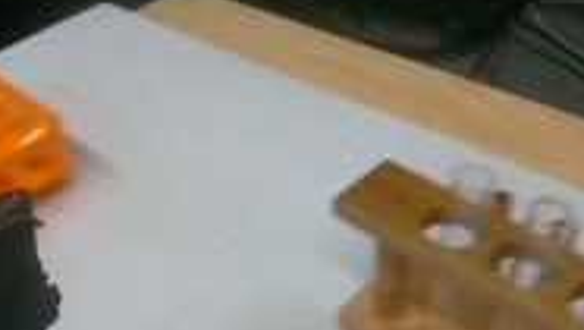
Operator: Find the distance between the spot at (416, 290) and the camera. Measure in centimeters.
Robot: 32.2 centimeters
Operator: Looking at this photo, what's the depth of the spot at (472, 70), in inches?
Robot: 66.7 inches
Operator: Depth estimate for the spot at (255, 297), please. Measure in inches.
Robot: 13.7 inches
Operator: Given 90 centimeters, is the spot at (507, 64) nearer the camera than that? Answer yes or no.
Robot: no
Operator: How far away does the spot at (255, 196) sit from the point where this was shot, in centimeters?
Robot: 41.1 centimeters
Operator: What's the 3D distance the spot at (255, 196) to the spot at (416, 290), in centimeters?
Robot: 12.6 centimeters
